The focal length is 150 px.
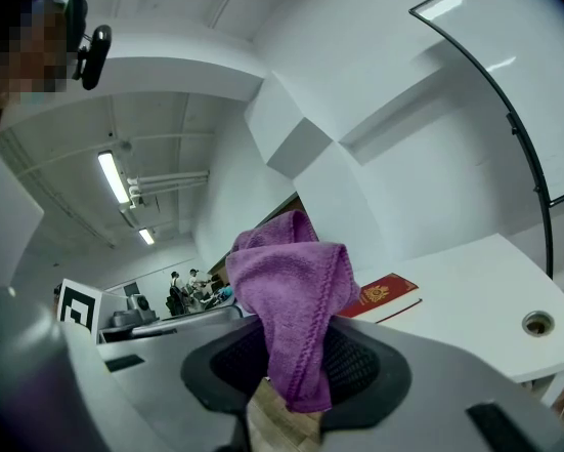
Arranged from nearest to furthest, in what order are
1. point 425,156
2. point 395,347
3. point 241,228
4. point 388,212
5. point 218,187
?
point 395,347, point 425,156, point 388,212, point 241,228, point 218,187

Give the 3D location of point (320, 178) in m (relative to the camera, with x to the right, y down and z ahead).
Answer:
(0.224, -0.279, 0.866)

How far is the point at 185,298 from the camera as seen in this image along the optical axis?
317.7cm

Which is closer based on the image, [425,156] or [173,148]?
[425,156]

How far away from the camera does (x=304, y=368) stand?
65 millimetres

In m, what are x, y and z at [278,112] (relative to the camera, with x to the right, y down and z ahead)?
(-0.031, -0.658, 0.791)

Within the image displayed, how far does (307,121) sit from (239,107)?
48.81 inches

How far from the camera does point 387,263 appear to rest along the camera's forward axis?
65.4 centimetres

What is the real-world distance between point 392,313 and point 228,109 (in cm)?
231.1

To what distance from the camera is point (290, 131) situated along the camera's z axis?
0.76 m

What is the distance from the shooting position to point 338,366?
0.06 m

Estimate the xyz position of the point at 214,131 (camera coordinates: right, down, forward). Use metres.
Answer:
(-1.011, -1.380, 2.031)

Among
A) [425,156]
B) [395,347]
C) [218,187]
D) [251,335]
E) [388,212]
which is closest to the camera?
[395,347]

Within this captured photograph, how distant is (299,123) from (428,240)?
91.4cm

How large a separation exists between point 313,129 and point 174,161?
2578 millimetres

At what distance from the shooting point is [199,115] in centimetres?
170.5

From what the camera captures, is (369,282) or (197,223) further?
(197,223)

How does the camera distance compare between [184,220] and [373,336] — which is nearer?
[373,336]

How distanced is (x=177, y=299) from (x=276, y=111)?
406.0 centimetres

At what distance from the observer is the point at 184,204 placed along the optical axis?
3472 mm

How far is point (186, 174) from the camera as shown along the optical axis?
2.31 m

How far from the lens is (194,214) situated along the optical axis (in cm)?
399.1

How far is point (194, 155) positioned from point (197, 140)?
297 millimetres
